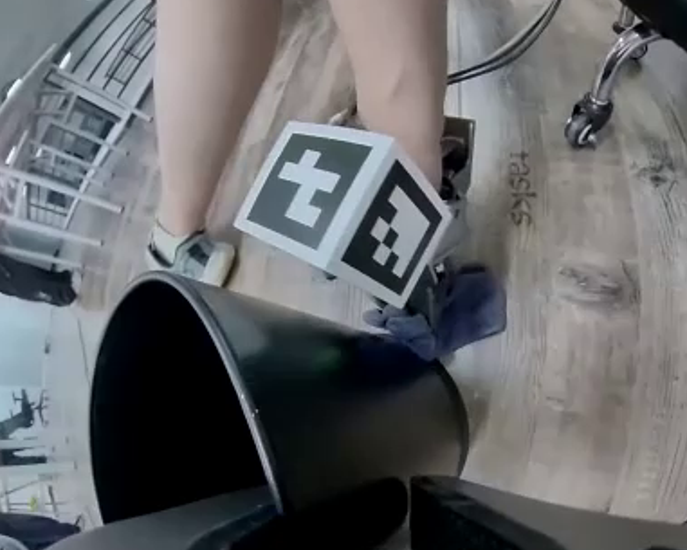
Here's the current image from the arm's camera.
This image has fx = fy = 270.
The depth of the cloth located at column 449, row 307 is 251 mm.
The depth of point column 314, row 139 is 131 mm.
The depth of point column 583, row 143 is 248 mm.
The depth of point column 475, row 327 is 241 mm.
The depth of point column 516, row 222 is 272 mm.
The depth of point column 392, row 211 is 126 mm.
